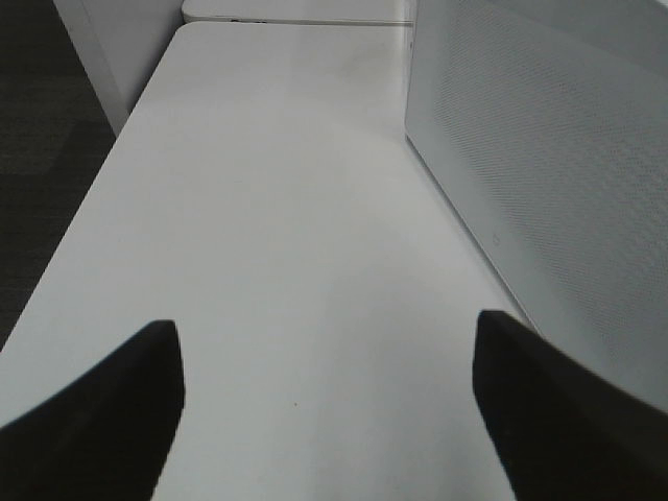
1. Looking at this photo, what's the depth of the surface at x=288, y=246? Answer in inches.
18.9 in
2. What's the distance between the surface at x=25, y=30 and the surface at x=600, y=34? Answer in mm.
2710 mm
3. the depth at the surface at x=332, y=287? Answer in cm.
44.8 cm
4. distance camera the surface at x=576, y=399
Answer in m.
0.081 m
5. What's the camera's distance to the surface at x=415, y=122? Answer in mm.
546 mm
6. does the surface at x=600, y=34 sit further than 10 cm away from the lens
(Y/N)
Y
